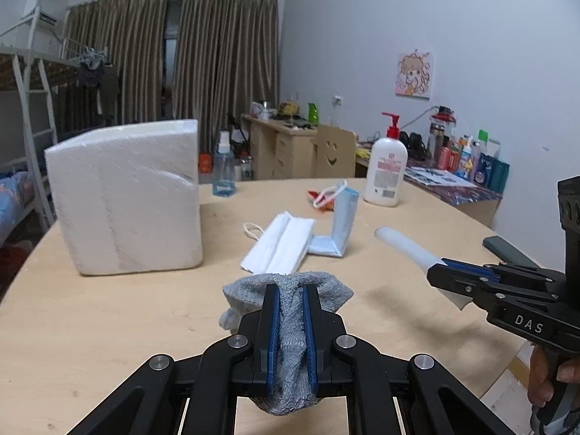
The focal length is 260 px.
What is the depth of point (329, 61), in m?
2.045
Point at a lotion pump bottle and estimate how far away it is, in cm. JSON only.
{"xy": [385, 168], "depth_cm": 48.3}
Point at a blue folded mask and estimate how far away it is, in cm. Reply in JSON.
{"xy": [338, 231], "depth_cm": 32.6}
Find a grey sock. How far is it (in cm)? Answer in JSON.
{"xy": [288, 335], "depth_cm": 9.8}
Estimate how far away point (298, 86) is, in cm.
272.2
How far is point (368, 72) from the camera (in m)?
1.593
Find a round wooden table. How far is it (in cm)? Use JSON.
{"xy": [122, 322], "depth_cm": 19.6}
